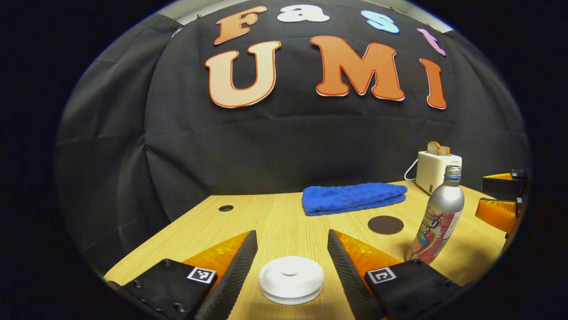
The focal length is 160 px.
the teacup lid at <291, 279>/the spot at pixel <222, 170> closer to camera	The teacup lid at <291, 279>
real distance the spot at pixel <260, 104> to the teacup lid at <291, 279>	57.1 centimetres
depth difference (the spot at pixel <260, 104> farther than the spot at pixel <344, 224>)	17.8 centimetres
